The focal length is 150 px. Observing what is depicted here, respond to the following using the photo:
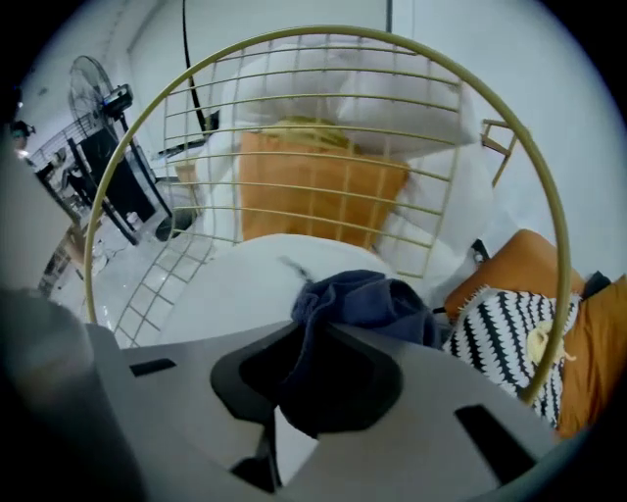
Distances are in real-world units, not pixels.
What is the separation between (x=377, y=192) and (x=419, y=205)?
0.390 ft

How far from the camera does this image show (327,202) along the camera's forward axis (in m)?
0.31

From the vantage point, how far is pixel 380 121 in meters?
0.21

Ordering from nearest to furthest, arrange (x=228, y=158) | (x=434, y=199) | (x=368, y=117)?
(x=368, y=117) → (x=434, y=199) → (x=228, y=158)

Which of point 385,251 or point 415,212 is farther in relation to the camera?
point 385,251

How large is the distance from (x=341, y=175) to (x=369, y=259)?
0.638 ft

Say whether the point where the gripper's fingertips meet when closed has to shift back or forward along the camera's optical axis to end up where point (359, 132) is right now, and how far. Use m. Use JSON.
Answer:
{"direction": "forward", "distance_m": 0.151}

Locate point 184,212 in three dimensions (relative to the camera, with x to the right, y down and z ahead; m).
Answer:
(-1.111, -0.312, 1.029)

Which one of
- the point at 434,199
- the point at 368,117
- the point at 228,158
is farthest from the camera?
the point at 228,158

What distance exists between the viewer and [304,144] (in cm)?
28.2

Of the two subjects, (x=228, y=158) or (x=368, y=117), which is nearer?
(x=368, y=117)

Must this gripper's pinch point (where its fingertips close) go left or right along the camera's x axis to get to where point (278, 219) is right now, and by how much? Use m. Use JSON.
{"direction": "left", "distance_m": 0.072}

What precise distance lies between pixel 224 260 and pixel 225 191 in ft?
0.95

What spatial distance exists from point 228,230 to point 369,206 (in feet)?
1.30

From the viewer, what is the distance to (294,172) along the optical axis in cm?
27.9

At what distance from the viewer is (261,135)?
11.15 inches

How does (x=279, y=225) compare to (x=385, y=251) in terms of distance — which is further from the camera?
(x=385, y=251)

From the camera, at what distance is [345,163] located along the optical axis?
10.71 inches

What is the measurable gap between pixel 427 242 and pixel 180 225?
4.898 feet

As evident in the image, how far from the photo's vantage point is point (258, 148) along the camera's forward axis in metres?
0.28

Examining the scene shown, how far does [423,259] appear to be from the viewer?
14.20 inches

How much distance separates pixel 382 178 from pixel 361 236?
6.02 inches

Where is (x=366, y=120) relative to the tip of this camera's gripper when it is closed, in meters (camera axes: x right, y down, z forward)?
(0.109, -0.298, 0.116)

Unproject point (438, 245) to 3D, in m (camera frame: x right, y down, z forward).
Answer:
(0.336, -0.007, 0.331)

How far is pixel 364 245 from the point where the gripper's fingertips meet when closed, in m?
0.34

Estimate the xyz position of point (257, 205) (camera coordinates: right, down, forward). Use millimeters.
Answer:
(-134, -102, 334)

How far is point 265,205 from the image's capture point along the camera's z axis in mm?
325
